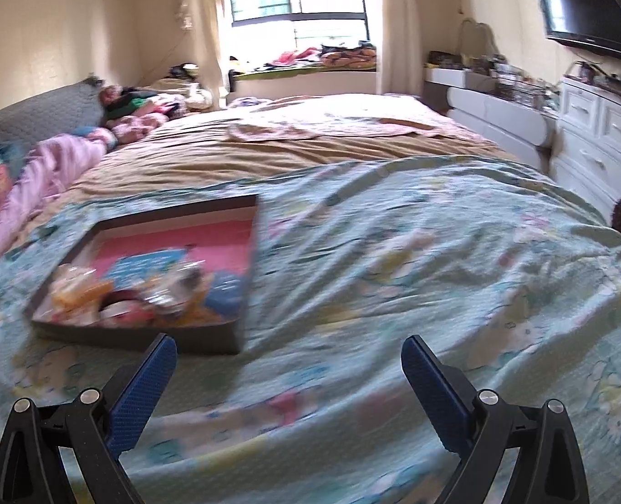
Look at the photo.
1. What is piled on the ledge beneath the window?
A heap of colorful fabric or clothes.
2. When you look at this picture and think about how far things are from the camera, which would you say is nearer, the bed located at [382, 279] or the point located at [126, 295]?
Pretty sure it's the point located at [126, 295].
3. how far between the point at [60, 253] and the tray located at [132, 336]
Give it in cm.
About 37.6 cm.
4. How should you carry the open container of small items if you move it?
Keep it level so nothing spills.
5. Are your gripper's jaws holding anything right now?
No, the jaws are open and empty.
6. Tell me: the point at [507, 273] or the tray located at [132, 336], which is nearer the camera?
It looks like the tray located at [132, 336] is nearer.
